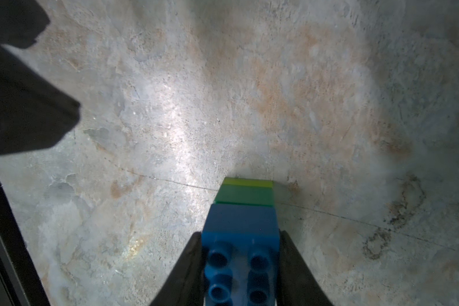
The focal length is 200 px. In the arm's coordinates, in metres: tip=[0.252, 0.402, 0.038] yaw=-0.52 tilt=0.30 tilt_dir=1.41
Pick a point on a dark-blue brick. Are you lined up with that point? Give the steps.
Dark-blue brick: at (241, 221)
Going straight down, the gripper lands at: (236, 242)
Error right in the picture: about 0.002 m
Error up in the picture: about 0.012 m
Picture right, in the arm's axes = (cos(yaw), sin(yaw)) = (cos(-0.52), sin(-0.52)) = (0.868, -0.497)
Picture up, in the arm's axes = (-sin(yaw), cos(yaw)) = (0.497, 0.868)
Move = error right * picture right + error up * picture up = 0.002 * (0.868, -0.497) + 0.012 * (0.497, 0.868) = (0.008, 0.009) m
Target = tip + move = (0.252, 0.402) + (0.008, 0.009) = (0.260, 0.411) m
Length of the move = sqrt(0.008^2 + 0.009^2) = 0.012 m
Lined up (within 0.02 m)? 0.012 < 0.02, so yes
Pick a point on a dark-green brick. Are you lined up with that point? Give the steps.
Dark-green brick: at (243, 195)
Going straight down, the gripper lands at: (236, 242)
Error right in the picture: about 0.002 m
Error up in the picture: about 0.014 m
Picture right, in the arm's axes = (cos(yaw), sin(yaw)) = (cos(-0.52), sin(-0.52)) = (0.868, -0.497)
Picture up, in the arm's axes = (-sin(yaw), cos(yaw)) = (0.497, 0.868)
Move = error right * picture right + error up * picture up = 0.002 * (0.868, -0.497) + 0.014 * (0.497, 0.868) = (0.009, 0.011) m
Target = tip + move = (0.252, 0.402) + (0.009, 0.011) = (0.261, 0.413) m
Length of the move = sqrt(0.009^2 + 0.011^2) = 0.014 m
Lined up (within 0.02 m)? 0.014 < 0.02, so yes
